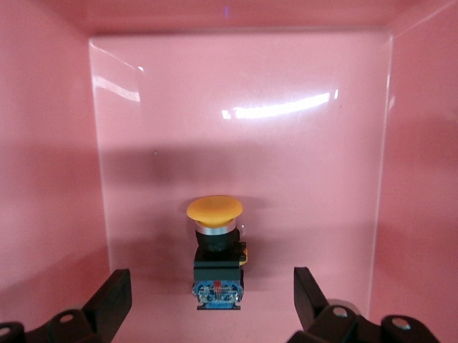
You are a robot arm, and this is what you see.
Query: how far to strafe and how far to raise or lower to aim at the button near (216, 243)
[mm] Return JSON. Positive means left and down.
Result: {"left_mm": -1, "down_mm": -8}
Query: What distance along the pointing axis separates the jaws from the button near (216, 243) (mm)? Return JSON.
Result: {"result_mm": 29}
